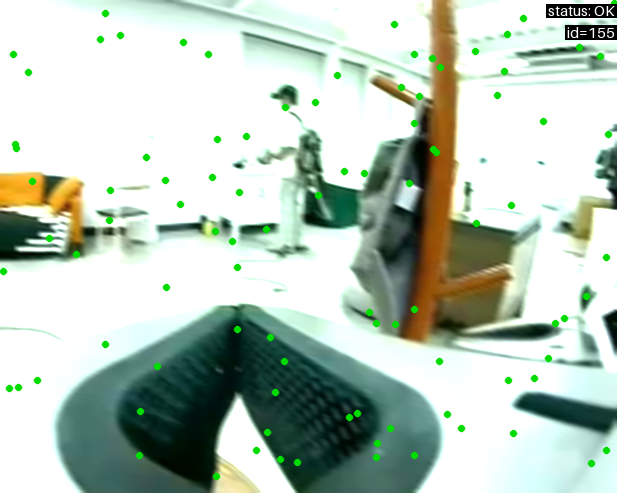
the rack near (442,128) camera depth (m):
0.4
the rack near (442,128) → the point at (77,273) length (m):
3.1
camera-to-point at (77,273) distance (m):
2.5
